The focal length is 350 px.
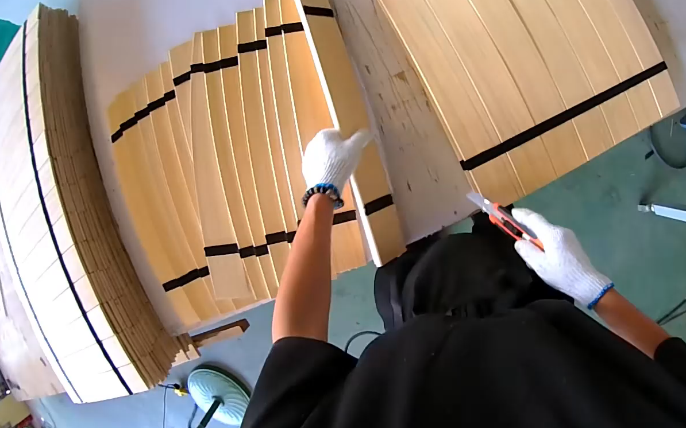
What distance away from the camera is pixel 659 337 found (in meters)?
0.280

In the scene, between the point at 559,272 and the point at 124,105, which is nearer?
the point at 559,272

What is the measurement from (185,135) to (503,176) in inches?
24.23

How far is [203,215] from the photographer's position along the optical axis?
65.7 cm

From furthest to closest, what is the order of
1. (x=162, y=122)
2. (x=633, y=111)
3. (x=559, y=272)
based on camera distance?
(x=162, y=122) > (x=633, y=111) > (x=559, y=272)

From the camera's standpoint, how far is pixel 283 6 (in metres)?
0.590

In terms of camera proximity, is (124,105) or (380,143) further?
(124,105)

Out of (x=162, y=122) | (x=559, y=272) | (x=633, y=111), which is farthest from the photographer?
(x=162, y=122)

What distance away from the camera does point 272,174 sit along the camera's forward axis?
2.070 feet

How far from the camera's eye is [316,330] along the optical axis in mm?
406

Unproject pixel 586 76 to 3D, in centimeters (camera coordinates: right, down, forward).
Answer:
(44.8, -25.8, 50.6)

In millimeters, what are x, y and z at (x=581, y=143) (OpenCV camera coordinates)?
(435, -127, 532)

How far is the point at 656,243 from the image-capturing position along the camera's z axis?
3.918ft

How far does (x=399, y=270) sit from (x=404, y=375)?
318 mm

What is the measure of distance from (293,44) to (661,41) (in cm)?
81.4

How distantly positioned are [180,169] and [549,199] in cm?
132.4

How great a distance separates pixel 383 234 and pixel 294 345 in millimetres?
285

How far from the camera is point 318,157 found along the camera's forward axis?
52.9 cm

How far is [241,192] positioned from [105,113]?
47.7 cm

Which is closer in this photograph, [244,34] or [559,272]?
[559,272]

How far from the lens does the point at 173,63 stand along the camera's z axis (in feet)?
2.140

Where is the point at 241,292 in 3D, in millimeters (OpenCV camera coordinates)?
(-208, 158, 681)

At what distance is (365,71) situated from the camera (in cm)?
61.2
